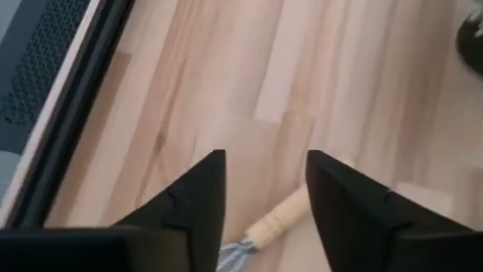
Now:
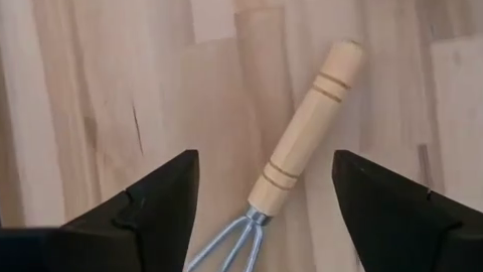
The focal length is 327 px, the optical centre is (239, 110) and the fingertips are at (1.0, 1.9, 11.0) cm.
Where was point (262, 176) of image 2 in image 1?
[262, 219]
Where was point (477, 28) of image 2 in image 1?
[429, 184]
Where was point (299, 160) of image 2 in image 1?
[290, 219]
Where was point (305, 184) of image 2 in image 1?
[286, 239]
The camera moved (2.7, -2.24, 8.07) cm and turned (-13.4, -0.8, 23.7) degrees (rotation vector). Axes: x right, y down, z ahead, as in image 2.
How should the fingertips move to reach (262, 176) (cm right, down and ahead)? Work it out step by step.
In image 1: (262, 219)
Lens distortion: small
With the camera's turn undone = (262, 219) rotated by (13.4, 0.8, -23.7) degrees = (290, 123)
Parallax in y = 123 - 176 = -53 px
Pixels from centre = 123 - 110 = 13 px
Depth = (focal length · move down - pixels from centre · move ahead) / parallax = (327 · (-2.24) - 13 · 8.07) / (-53) = (-732.48 - 104.91) / (-53) = -837.39 / (-53) = 15.8 cm
Right of the camera = (x - centre x) · depth / focal length = (262 - 239) · 15.8 / 327 = 1.1 cm
Down from the camera = (y - centre y) · depth / focal length = (176 - 110) · 15.8 / 327 = 3.2 cm
From the fingertips = (right, down, depth) - fingertips = (1.1, 3.2, 15.8) - (1.0, 1.9, 11.0) = (0.1, 1.3, 4.8) cm
Would the fingertips close on that exact spot? no
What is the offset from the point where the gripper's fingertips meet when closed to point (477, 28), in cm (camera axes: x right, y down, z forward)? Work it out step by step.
In image 1: (429, 184)
Lens distortion: small
With the camera's turn undone = (429, 184) rotated by (13.4, 0.8, -23.7) degrees = (434, 25)
Parallax in x = 434 - 477 = -43 px
Pixels from centre = 434 - 239 = 195 px
Depth = (focal length · move right - pixels from centre · move ahead) / parallax = (327 · 2.7 - 195 · 8.07) / (-43) = (882.9 - 1573.65) / (-43) = -690.75 / (-43) = 16.1 cm
Right of the camera ≈ 11.9 cm
Down from the camera ≈ -4.1 cm
From the fingertips = (right, down, depth) - fingertips = (11.9, -4.1, 16.1) - (1.0, 1.9, 11.0) = (10.9, -6.0, 5.1) cm
Would the fingertips close on that exact spot? no
